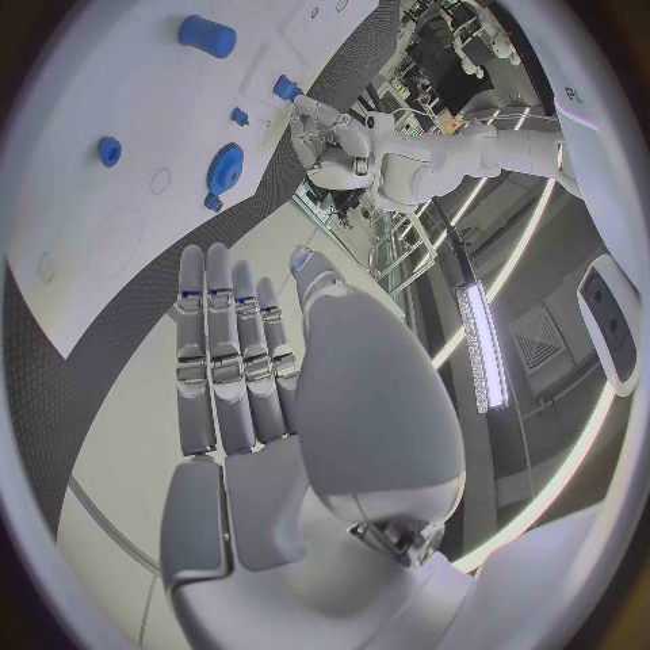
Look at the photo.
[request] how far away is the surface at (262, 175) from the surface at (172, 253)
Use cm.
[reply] 22.7 cm
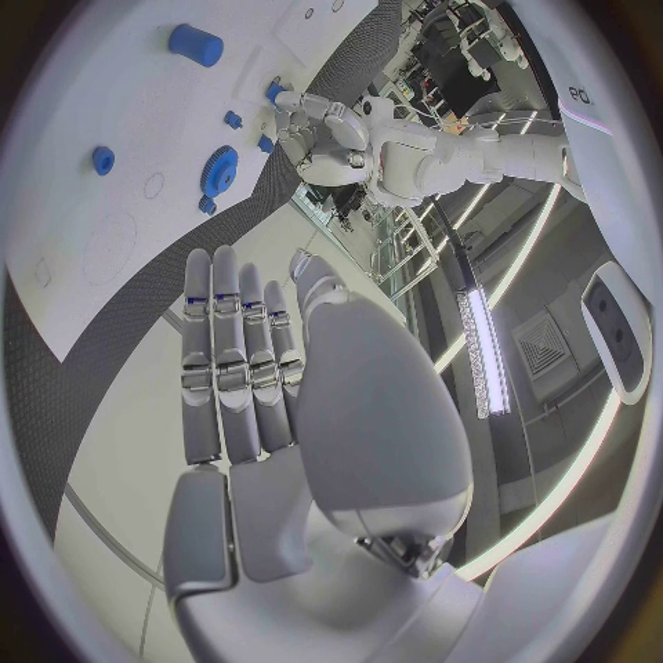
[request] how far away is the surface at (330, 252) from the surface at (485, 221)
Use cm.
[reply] 351.1 cm
